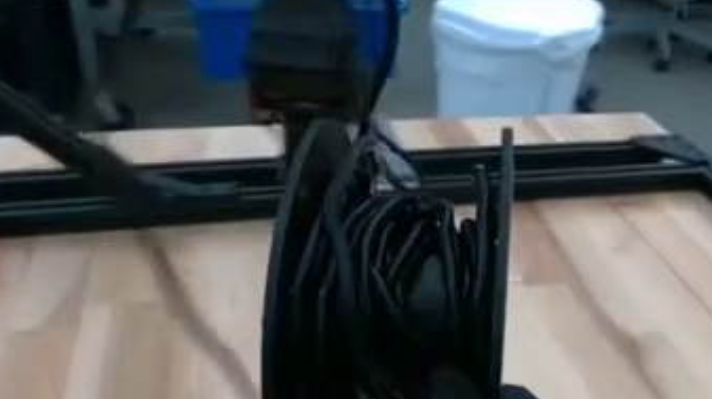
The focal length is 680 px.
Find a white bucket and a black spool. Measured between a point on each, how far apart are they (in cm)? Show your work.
White bucket: pixel (516, 34), depth ≈ 158.3 cm
Black spool: pixel (370, 321), depth ≈ 12.2 cm
Difference across the image ≈ 64.4 cm
Depth difference = 158.3 − 12.2 = 146.1 cm
Distance = √(difference across the image² + depth difference²) = √(64.4² + 146.1²) = 159.7 cm
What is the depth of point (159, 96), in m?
2.505
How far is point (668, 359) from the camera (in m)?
0.459
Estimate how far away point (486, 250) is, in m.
0.118
